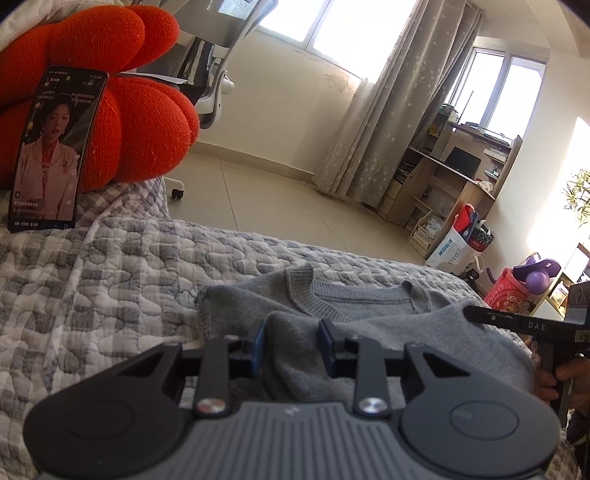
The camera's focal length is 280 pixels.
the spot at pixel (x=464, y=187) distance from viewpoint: 6 feet.
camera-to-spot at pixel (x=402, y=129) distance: 7 feet.
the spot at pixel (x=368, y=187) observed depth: 7 feet.
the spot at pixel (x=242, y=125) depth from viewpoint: 6 feet.
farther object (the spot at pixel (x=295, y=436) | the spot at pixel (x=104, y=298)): The spot at pixel (x=104, y=298).
